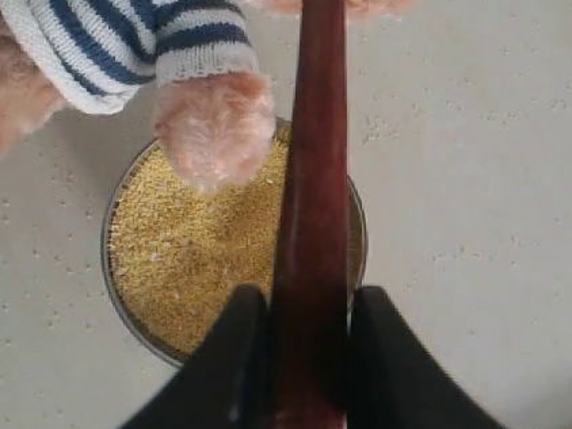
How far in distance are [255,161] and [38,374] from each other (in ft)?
0.674

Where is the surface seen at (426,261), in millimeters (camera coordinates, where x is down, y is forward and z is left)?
(31, 438, -92)

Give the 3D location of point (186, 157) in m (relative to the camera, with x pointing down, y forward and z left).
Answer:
(-0.022, 0.257, 0.038)

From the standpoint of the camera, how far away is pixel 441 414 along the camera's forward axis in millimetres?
79

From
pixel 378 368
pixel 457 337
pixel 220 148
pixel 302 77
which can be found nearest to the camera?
pixel 378 368

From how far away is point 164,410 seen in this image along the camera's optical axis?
81mm

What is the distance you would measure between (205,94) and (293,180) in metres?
0.156

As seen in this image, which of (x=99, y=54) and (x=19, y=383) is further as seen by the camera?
(x=19, y=383)

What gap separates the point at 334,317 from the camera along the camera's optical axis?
0.351 feet

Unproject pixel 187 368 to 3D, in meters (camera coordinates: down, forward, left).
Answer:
(0.020, 0.090, 0.013)

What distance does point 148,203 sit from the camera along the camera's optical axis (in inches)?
14.09

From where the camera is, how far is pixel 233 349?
0.309 ft

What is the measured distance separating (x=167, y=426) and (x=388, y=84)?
0.393 m

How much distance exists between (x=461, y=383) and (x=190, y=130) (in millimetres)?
271

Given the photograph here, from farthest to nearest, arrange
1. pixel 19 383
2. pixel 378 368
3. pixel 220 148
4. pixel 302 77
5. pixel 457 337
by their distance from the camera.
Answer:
1. pixel 457 337
2. pixel 19 383
3. pixel 220 148
4. pixel 302 77
5. pixel 378 368

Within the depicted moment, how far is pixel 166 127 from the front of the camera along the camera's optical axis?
0.262 m

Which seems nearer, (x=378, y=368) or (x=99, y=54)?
(x=378, y=368)

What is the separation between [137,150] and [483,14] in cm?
26.1

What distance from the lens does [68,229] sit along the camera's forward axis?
39.6 cm

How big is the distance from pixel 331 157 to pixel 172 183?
0.260 m

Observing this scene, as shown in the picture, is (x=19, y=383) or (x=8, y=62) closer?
(x=8, y=62)

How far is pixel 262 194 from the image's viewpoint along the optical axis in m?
0.381

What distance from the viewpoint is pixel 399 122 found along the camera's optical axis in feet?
1.455
